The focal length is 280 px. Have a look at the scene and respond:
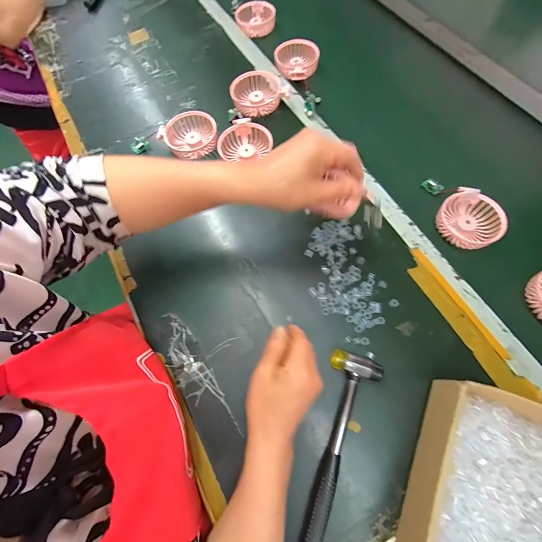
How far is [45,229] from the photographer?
0.25m

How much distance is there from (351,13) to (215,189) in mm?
879

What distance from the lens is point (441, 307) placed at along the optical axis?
1.237 feet

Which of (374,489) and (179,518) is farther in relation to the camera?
(374,489)

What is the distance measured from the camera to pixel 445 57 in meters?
0.65

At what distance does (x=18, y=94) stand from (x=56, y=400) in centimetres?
91.4

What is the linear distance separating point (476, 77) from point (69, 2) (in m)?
0.97

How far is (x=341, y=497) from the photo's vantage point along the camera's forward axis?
31.2cm

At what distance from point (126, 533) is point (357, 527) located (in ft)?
0.78

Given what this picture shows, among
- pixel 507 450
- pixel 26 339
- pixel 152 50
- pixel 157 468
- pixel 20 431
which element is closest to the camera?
pixel 20 431

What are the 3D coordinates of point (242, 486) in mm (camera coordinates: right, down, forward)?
(-29, 221, 285)

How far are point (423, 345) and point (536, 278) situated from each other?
0.613ft

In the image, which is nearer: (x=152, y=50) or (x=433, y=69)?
(x=152, y=50)

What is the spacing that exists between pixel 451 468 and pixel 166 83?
0.77 metres

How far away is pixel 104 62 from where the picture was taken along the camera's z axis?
599 mm

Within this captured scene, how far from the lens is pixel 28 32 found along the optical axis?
2.079ft

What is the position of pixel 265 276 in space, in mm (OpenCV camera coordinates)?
(-10, 10, 490)

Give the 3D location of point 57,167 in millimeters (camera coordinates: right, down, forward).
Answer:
(-215, -104, 281)

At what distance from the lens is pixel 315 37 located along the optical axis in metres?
0.93

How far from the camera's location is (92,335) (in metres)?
0.28

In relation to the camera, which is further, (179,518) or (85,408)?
(179,518)

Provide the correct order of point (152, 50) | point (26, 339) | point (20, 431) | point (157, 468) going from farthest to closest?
point (152, 50) > point (157, 468) > point (26, 339) > point (20, 431)

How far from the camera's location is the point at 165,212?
1.049 feet
